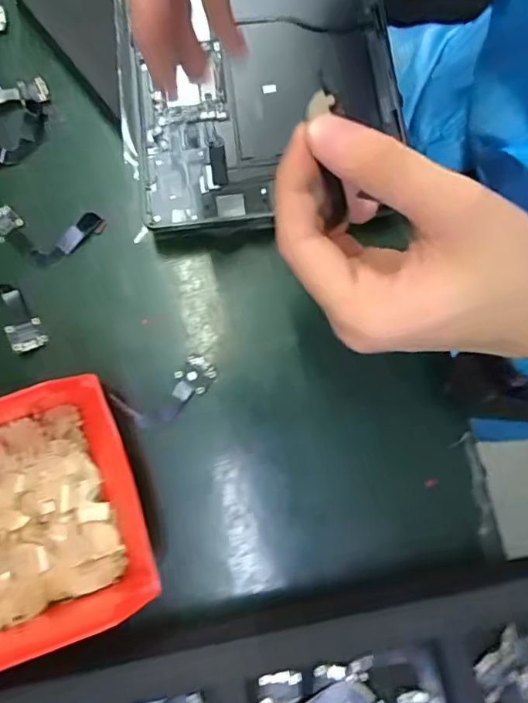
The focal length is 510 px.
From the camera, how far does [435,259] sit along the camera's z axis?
19.3 centimetres

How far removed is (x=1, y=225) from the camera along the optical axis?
323mm

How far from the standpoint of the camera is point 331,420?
32.6 centimetres

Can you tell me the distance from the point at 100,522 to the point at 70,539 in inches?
0.72

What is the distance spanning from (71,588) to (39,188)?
0.810 ft

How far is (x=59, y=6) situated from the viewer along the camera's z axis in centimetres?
34.4

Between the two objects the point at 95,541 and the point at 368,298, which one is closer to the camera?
the point at 368,298

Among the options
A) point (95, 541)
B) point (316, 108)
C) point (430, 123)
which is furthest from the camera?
point (430, 123)

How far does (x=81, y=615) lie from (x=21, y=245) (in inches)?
8.84

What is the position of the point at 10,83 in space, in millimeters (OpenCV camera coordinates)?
(-176, -186, 333)

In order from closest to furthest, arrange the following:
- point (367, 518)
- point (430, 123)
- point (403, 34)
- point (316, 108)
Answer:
point (316, 108)
point (367, 518)
point (430, 123)
point (403, 34)

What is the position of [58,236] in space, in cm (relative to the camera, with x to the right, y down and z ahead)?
(-13.5, -7.5, 32.3)

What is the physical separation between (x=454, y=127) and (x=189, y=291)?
0.280 metres

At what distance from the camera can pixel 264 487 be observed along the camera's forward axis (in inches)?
12.33

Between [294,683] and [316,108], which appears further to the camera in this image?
[294,683]

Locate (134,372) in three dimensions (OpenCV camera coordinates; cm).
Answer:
(-8.1, 1.3, 31.4)

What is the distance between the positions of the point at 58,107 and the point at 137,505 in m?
0.270

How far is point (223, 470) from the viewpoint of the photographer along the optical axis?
313 millimetres

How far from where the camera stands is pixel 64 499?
0.289 m

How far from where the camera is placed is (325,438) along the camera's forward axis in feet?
1.065

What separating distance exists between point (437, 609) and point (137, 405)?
0.648 feet

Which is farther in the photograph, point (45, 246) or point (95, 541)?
point (45, 246)

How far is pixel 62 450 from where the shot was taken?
0.296 m
